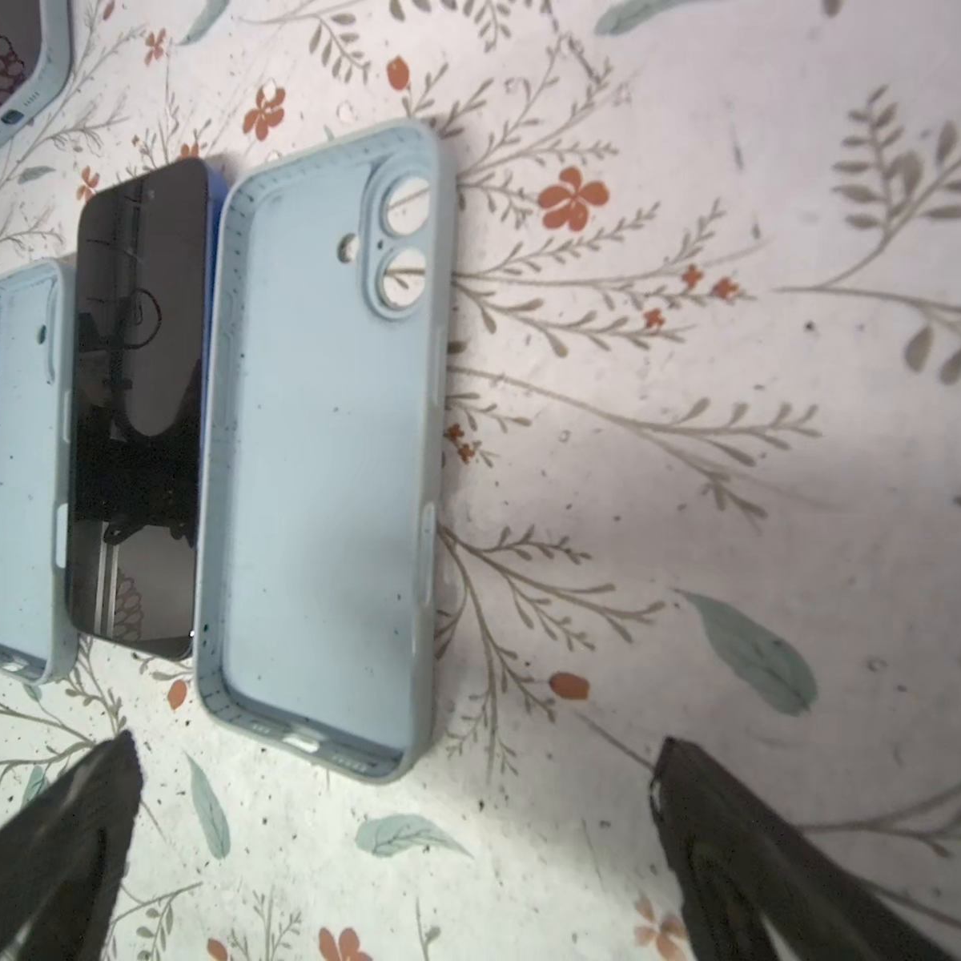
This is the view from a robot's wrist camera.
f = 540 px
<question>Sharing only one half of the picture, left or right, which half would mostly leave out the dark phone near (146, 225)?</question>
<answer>right</answer>
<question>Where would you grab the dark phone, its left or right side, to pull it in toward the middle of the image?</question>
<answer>right</answer>
